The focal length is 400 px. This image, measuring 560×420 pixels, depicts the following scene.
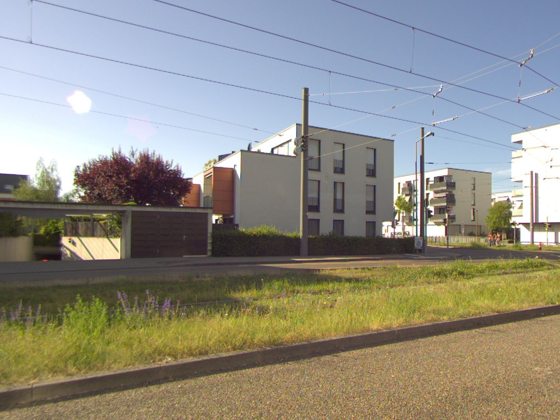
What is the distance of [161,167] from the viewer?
2907cm

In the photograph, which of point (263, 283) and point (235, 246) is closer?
point (263, 283)

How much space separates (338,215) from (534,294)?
23497 millimetres

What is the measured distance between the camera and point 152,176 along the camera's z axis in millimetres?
27790

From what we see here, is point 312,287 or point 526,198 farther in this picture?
point 526,198

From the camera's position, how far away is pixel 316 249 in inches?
997

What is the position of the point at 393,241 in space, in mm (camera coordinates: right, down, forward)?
(8334, 2235, 28878)

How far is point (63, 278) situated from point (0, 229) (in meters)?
17.7

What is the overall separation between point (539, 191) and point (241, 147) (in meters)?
48.8

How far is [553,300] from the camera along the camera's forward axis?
7.03 metres

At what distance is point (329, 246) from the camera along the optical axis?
25725 millimetres

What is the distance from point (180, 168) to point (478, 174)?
66.2 m

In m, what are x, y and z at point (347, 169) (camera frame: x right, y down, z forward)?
(5.35, -3.05, 31.42)

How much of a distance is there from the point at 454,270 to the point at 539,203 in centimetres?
5289

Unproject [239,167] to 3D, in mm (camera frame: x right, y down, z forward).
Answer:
(-2664, -2743, 27200)

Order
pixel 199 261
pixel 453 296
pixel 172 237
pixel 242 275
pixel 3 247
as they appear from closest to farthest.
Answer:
pixel 453 296, pixel 242 275, pixel 199 261, pixel 172 237, pixel 3 247

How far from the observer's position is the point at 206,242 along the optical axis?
22287 millimetres

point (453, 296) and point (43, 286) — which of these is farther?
point (43, 286)

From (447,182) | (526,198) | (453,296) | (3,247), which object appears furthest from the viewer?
(447,182)

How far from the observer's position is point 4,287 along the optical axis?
10.3 meters

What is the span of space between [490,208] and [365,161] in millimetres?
42472

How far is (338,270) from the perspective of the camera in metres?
14.0

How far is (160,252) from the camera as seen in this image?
21332 millimetres
